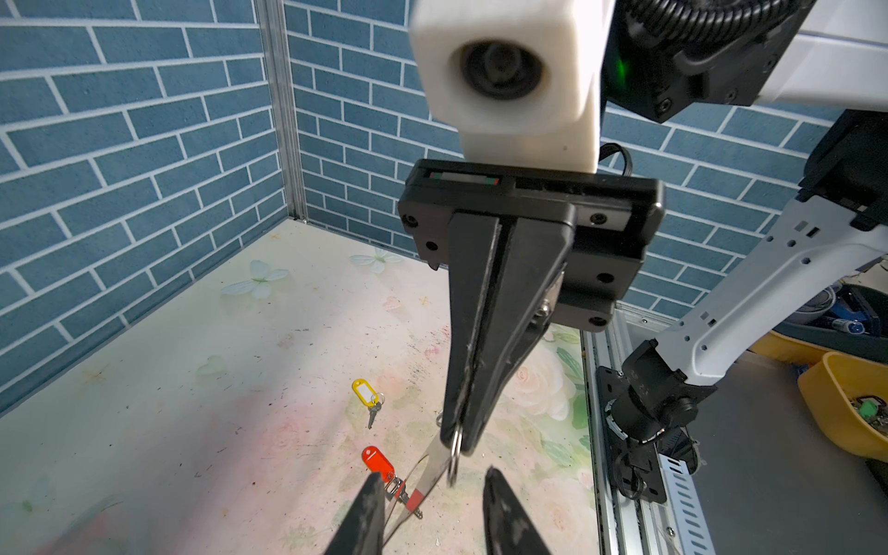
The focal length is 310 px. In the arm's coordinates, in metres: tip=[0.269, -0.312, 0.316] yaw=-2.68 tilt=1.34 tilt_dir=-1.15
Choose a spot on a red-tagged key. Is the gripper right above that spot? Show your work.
Red-tagged key: pixel (377, 463)
Where the gripper would land: below the picture
Offset right in the picture ~ -0.021 m
Offset up in the picture ~ 0.139 m
Picture right, in the arm's axes = (cos(yaw), sin(yaw)) = (cos(-2.68), sin(-2.68)) = (-0.895, -0.445)
Picture up, in the arm's axes = (-sin(yaw), cos(yaw)) = (0.445, -0.895)
Move = offset right * picture right + offset up * picture up = -0.021 * (-0.895, -0.445) + 0.139 * (0.445, -0.895) = (0.081, -0.115) m
Goal = tip + move = (0.269, -0.312) + (0.081, -0.115) = (0.350, -0.427) m
Length of the move = sqrt(0.081**2 + (-0.115)**2) = 0.141 m
Lined up (within 0.02 m)? 0.141 >= 0.02, so no
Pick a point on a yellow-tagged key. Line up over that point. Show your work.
Yellow-tagged key: pixel (362, 388)
Where the gripper would land: below the picture
Offset right in the picture ~ -0.057 m
Offset up in the picture ~ 0.240 m
Picture right, in the arm's axes = (cos(yaw), sin(yaw)) = (cos(-2.68), sin(-2.68)) = (-0.895, -0.445)
Picture up, in the arm's axes = (-sin(yaw), cos(yaw)) = (0.445, -0.895)
Move = offset right * picture right + offset up * picture up = -0.057 * (-0.895, -0.445) + 0.240 * (0.445, -0.895) = (0.158, -0.189) m
Goal = tip + move = (0.269, -0.312) + (0.158, -0.189) = (0.427, -0.501) m
Length of the move = sqrt(0.158**2 + (-0.189)**2) = 0.246 m
Lined up to begin with (within 0.02 m)? 0.246 >= 0.02, so no
